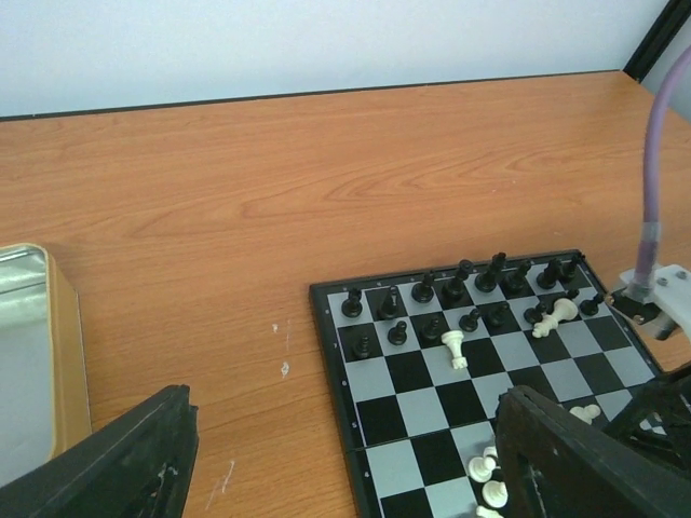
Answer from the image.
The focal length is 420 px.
Point <550, 167> and point <396, 377>: which of them is farther from the lens?
point <550, 167>

Point <553, 394> or point <354, 96>: which one is nearer the camera?
point <553, 394>

Distance between point <354, 96> and point <550, 167> please
Report lengths in centimetres. Leave out the unit.
27.8

How far are point <163, 386> and point <240, 331> from each other? Report lengths in centimetres. Leave out the unit.
7.1

